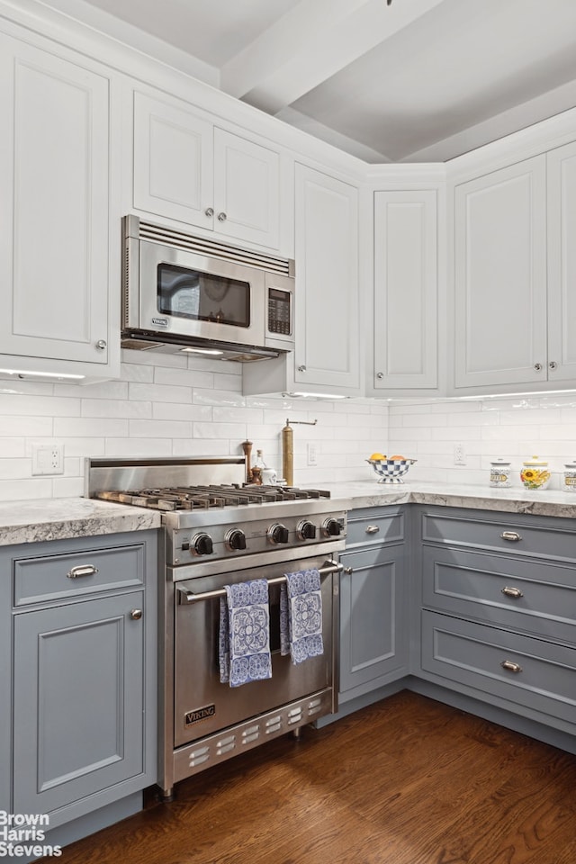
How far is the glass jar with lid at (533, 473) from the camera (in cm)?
286.7
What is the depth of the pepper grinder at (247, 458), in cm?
288.9
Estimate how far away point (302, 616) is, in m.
2.205
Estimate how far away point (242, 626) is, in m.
2.014
